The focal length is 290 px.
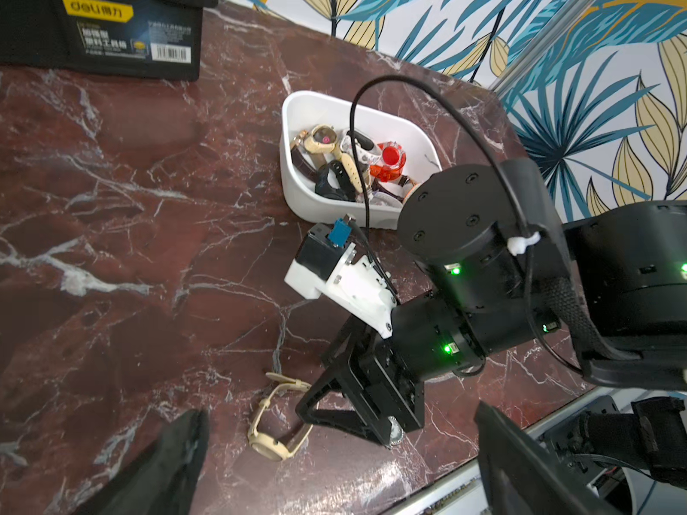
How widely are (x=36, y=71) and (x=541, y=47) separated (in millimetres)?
1008

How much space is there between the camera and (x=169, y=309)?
275 millimetres

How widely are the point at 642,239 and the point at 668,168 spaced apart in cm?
66.1

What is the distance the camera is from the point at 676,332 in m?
0.133

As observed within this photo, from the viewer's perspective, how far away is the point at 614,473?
433mm

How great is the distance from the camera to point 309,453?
279 millimetres

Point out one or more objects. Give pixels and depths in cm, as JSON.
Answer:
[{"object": "white storage box", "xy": [299, 197], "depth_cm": 33.0}]

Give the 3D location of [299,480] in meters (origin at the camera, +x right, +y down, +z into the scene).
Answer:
(-0.041, 0.194, 0.267)

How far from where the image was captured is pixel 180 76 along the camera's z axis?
0.367 metres

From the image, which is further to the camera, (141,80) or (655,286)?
(141,80)

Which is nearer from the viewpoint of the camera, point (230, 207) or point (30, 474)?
point (30, 474)

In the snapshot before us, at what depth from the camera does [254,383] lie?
0.282 metres

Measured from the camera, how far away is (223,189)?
0.346 meters

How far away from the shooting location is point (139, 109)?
13.31 inches

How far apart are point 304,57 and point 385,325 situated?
49.0cm

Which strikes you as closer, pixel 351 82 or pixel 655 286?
pixel 655 286

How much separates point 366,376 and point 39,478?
24.0 centimetres

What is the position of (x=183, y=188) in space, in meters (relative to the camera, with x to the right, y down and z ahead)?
(-0.182, -0.073, 0.325)
